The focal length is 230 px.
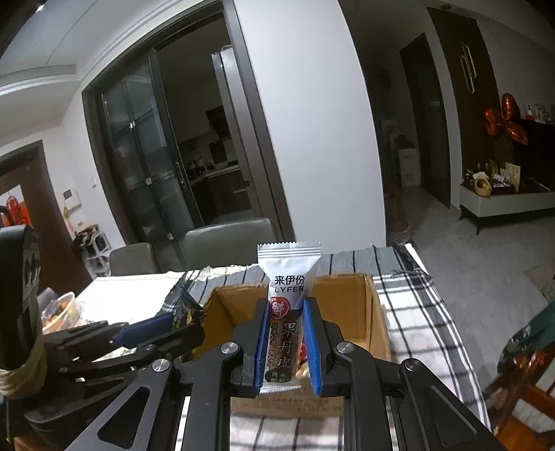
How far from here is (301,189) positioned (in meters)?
1.334

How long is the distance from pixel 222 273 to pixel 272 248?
587 millimetres

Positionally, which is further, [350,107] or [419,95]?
[419,95]

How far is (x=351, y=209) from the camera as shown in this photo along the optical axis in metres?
1.328

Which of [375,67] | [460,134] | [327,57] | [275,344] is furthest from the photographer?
[375,67]

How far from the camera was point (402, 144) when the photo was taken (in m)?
2.885

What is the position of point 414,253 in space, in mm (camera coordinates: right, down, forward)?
(352, 66, 510)

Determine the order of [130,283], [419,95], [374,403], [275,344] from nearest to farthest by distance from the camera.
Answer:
[374,403]
[275,344]
[130,283]
[419,95]

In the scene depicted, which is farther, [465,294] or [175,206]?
[175,206]

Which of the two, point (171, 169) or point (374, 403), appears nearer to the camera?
point (374, 403)

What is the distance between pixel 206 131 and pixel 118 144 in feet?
6.600

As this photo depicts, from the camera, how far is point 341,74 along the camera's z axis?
1.007 meters

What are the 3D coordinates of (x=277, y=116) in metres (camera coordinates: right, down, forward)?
(-0.005, -0.610, 1.175)

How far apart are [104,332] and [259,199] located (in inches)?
58.68

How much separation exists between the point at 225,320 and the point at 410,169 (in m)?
3.377

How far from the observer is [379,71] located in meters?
2.555

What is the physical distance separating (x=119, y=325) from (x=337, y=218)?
1337 millimetres

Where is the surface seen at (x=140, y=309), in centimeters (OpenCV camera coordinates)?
(-43.5, 25.4, 58.6)

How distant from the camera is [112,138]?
1495 millimetres

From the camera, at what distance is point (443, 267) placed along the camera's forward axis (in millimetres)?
1350

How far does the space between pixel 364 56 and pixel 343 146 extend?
8.742 feet

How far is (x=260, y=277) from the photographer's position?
23.47 inches

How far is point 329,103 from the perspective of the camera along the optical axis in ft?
3.583
